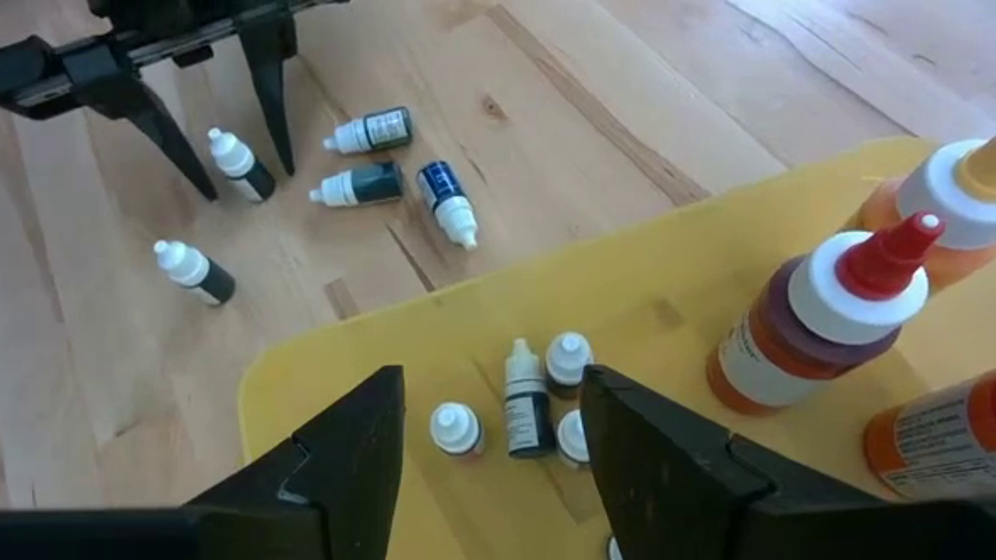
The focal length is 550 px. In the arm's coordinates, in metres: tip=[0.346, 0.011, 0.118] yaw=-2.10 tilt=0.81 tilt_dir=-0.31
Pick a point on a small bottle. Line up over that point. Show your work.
Small bottle: at (193, 271)
Where the gripper would land: (549, 475)
Offset right in the image: about -0.155 m
Offset up in the image: about 0.090 m
Image right, in the arm's axes = (cos(yaw), sin(yaw)) = (cos(-2.10), sin(-2.10)) = (-0.505, -0.863)
Image up, in the arm's axes = (-sin(yaw), cos(yaw)) = (0.863, -0.505)
Move = offset right * image right + offset up * image up = -0.155 * (-0.505, -0.863) + 0.090 * (0.863, -0.505) = (0.156, 0.088) m
Target = tip + move = (0.346, 0.011) + (0.156, 0.088) = (0.502, 0.099) m
Length of the move = sqrt(0.156^2 + 0.088^2) = 0.179 m
Lined up before the move (within 0.02 m)? 0.179 >= 0.02, so no
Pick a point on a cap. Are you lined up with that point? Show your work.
Cap: at (878, 264)
Where the gripper would land: (549, 475)
Offset right in the image: about 0.087 m
Offset up in the image: about 0.033 m
Image right, in the arm's axes = (cos(yaw), sin(yaw)) = (cos(-2.10), sin(-2.10)) = (-0.505, -0.863)
Image up, in the arm's axes = (-sin(yaw), cos(yaw)) = (0.863, -0.505)
Move = offset right * image right + offset up * image up = 0.087 * (-0.505, -0.863) + 0.033 * (0.863, -0.505) = (-0.015, -0.092) m
Target = tip + move = (0.346, 0.011) + (-0.015, -0.092) = (0.331, -0.081) m
Length of the move = sqrt((-0.015)^2 + (-0.092)^2) = 0.093 m
Lined up (within 0.02 m)? 0.093 >= 0.02, so no
